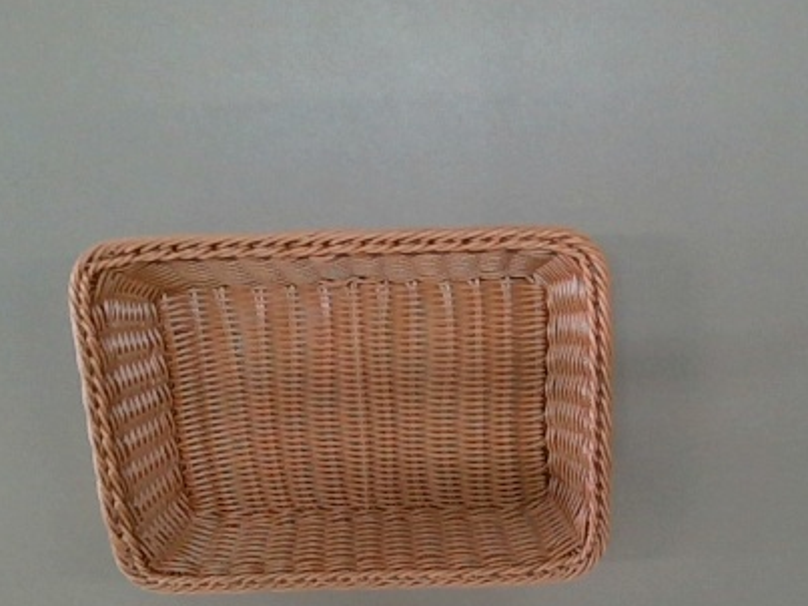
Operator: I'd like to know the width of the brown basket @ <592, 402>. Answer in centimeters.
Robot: 23.8 centimetres, roughly.
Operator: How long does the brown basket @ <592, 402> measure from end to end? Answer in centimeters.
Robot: 33.9 centimetres end to end.
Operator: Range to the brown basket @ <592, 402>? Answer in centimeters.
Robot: The brown basket @ <592, 402> sits about 50.8 centimetres away.
